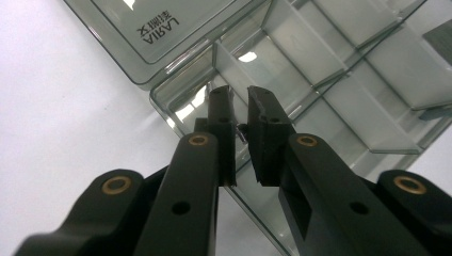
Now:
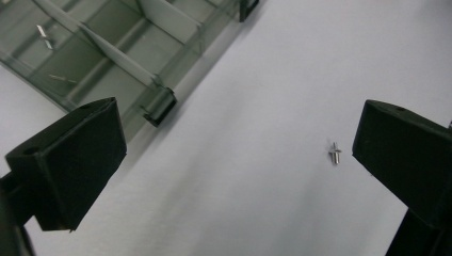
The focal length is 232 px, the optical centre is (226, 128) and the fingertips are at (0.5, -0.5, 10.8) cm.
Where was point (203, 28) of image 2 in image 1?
[418, 151]
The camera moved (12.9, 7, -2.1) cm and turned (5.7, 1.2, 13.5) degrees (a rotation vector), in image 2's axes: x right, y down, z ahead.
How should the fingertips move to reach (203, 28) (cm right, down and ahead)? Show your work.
Match in image 1: (418, 151)
Lens distortion: small
Without the rotation = (418, 151) rotated by (-5.7, -1.2, -13.5) degrees = (414, 129)
Parallax in x = 414 - 203 = 211 px
Pixels from centre = 414 - 226 = 188 px
Depth = (focal length * move right - pixels from centre * move ahead) / parallax = (232 * 12.9 - 188 * (-2.1)) / 211 = (2992.8 - (-394.8)) / 211 = 3387.6 / 211 = 16.1 cm
Right of the camera = (x - centre x) * depth / focal length = (203 - 226) * 16.1 / 232 = -1.6 cm
Down from the camera = (y - centre y) * depth / focal length = (28 - 128) * 16.1 / 232 = -6.9 cm
Offset = (right, down, depth) - fingertips = (-1.6, -6.9, 16.1) - (0.5, -0.5, 10.8) = (-2.1, -6.4, 5.3) cm
Between the fingers? no
